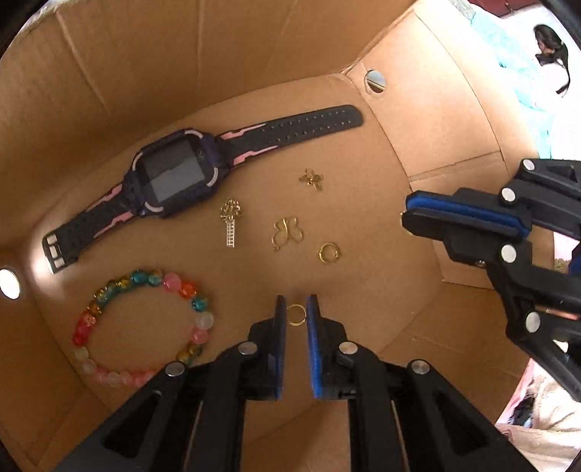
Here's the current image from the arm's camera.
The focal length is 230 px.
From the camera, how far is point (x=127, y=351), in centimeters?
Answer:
10.1
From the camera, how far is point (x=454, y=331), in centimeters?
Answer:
12.5
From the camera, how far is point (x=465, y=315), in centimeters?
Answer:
13.0
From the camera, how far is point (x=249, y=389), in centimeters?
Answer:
6.0
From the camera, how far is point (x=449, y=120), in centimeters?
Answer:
10.5
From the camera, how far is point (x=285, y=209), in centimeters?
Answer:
13.8
